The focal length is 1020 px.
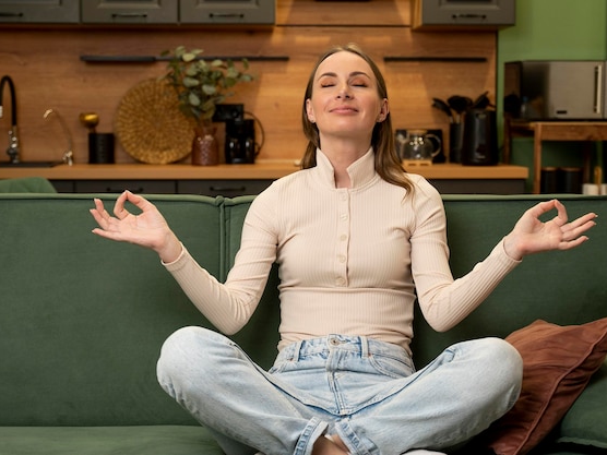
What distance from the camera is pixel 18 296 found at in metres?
2.26

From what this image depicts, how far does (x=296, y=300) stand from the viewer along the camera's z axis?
2.21 meters

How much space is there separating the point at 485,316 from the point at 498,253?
27 cm

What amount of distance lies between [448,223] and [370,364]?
43 cm

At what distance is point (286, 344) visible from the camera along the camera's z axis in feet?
7.15

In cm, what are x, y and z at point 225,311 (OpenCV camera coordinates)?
(-16, 18, 214)

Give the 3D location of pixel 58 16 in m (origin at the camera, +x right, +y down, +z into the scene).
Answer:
(-1.14, -0.98, 4.74)

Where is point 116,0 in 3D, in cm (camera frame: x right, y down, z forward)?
(-88, -106, 476)

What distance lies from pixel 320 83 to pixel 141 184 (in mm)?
2354

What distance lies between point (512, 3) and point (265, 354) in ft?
10.1

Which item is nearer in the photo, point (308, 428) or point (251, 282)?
point (308, 428)

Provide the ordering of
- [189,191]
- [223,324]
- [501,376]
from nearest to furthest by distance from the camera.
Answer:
1. [501,376]
2. [223,324]
3. [189,191]

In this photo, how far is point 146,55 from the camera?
16.8 ft

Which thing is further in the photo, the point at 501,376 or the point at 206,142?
the point at 206,142

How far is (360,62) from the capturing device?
244 centimetres

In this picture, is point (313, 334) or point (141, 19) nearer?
point (313, 334)

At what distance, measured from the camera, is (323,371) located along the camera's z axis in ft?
6.74

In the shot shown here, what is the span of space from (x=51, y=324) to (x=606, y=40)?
3778 mm

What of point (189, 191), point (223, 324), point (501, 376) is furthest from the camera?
point (189, 191)

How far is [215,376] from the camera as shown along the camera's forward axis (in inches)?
72.3

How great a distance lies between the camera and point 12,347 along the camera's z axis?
88.3 inches

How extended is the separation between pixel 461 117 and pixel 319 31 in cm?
84

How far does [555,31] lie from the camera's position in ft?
16.9
